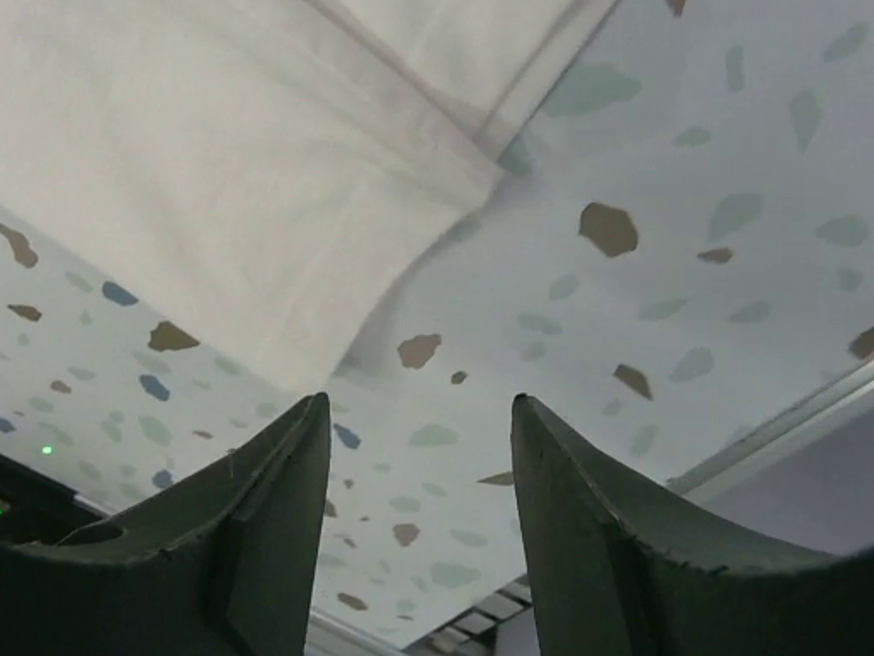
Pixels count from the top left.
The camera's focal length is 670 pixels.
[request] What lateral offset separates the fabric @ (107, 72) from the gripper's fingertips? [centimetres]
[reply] 9 cm left
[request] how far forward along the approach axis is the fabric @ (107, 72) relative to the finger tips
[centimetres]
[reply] 10 cm
